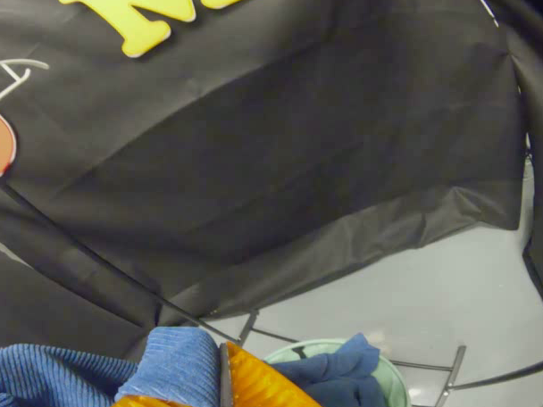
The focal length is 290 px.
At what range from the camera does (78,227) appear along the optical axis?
74.2 centimetres

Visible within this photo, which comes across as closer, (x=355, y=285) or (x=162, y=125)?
(x=162, y=125)

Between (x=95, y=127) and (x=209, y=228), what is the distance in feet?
1.661

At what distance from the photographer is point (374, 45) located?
58.1 centimetres

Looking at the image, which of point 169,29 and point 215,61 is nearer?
point 169,29

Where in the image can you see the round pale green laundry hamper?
[396, 406]

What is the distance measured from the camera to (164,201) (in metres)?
0.777

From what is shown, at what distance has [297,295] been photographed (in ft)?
4.109

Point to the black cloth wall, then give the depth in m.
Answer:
(259,129), 0.707 m

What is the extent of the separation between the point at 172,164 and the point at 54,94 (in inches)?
14.92

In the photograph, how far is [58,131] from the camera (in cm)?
54.1

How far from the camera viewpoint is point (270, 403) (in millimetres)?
76

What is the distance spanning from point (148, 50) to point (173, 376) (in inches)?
25.42

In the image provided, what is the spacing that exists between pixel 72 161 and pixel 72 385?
28.07 inches

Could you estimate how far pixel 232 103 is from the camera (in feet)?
2.090

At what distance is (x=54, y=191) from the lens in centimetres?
64.2

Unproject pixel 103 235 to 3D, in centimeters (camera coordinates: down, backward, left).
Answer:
(10.7, -79.0, 53.5)

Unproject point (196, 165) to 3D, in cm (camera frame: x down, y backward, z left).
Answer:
(-11.7, -72.9, 19.5)

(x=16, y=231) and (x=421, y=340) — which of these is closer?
(x=16, y=231)
